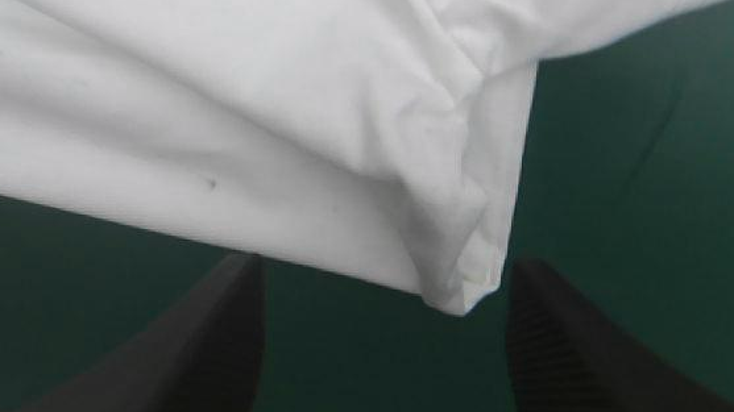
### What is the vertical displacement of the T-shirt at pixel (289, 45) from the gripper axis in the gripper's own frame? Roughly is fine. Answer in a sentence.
The TCP, moving up or down in the tool frame to center on the T-shirt at pixel (289, 45), needs to go 3 centimetres up.

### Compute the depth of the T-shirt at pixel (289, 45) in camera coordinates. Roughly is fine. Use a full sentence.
The camera's distance to the T-shirt at pixel (289, 45) comes out to 17 centimetres.

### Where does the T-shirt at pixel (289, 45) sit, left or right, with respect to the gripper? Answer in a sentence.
To bring the tool in line with the T-shirt at pixel (289, 45), nudge it left.

